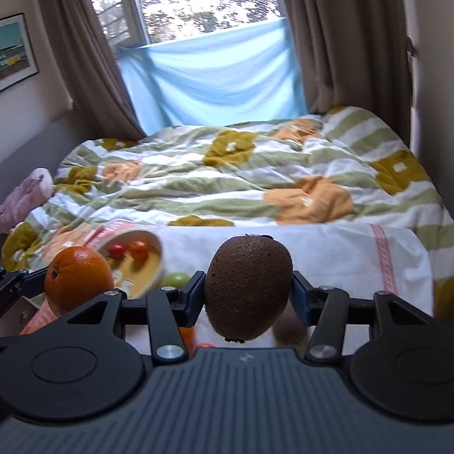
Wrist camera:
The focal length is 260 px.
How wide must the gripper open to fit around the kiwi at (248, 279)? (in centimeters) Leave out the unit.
4.0
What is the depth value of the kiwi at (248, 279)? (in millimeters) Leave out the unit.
115
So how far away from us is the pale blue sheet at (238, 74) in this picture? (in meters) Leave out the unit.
1.418
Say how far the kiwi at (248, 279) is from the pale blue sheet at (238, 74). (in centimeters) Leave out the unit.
157.0
